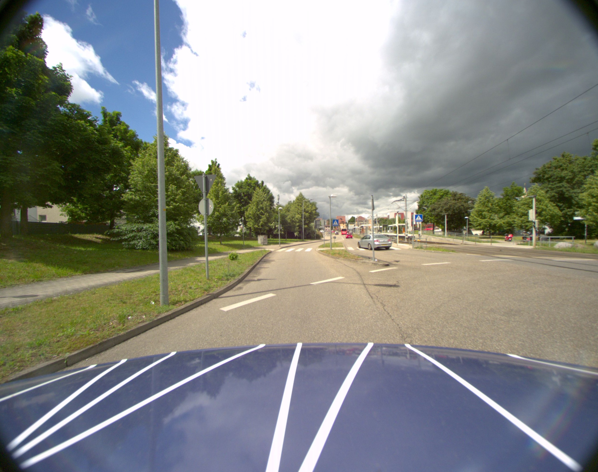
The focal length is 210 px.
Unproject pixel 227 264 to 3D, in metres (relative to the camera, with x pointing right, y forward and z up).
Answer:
(-3.94, 11.33, -1.41)

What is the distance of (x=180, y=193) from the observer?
14.9 metres

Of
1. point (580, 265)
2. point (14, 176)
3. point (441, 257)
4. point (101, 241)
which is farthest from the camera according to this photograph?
point (101, 241)

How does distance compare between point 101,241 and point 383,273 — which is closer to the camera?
point 383,273

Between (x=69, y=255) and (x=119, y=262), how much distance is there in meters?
1.88

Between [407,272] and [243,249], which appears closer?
[407,272]

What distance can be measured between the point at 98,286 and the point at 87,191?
22.9ft

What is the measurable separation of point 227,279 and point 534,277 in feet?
34.5

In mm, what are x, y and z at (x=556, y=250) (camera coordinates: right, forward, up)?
(17829, 14624, -861)

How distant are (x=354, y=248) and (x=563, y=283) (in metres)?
16.3

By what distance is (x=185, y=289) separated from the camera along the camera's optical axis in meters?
6.36

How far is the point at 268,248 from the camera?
25.1 metres

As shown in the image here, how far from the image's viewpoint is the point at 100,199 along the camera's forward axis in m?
18.5

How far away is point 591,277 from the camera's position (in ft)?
22.3

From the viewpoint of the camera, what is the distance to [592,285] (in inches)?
230

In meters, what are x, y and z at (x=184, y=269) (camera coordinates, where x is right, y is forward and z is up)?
(-5.60, 10.16, -1.52)

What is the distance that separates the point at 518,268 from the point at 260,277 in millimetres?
10771

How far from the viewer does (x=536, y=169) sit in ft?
101

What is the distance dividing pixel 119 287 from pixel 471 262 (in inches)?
592

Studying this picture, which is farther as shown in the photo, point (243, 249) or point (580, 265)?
point (243, 249)

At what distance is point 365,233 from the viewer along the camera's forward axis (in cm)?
5102

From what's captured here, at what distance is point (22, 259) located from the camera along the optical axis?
26.4 ft

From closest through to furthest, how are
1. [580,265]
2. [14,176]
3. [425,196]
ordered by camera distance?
[14,176] < [580,265] < [425,196]
